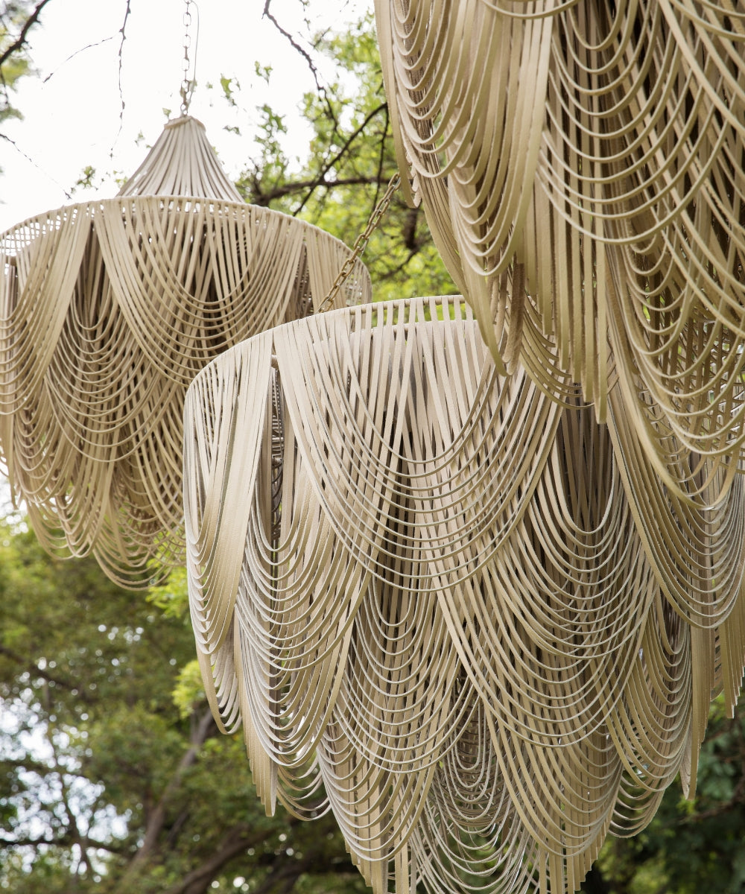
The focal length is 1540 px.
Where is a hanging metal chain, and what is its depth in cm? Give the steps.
Location: (362, 240)
Edges: (317, 313), (400, 175)
Apparent span = sqrt((400 - 317)^2 + (313 - 175)^2) = 161 px
True span: about 27.3 cm
Depth = focal length * true span / apparent span = 1540 * 27.3 / 161 = 261.1 cm
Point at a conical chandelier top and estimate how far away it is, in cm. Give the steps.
Location: (182, 165)
Edges: (139, 165), (222, 167)
Apparent span = sqrt((222 - 139)^2 + (167 - 165)^2) = 83 px
True span: about 16.8 cm
Depth = focal length * true span / apparent span = 1540 * 16.8 / 83 = 311.7 cm
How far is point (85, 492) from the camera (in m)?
2.966
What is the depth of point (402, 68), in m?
2.026
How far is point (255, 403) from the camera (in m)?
2.385
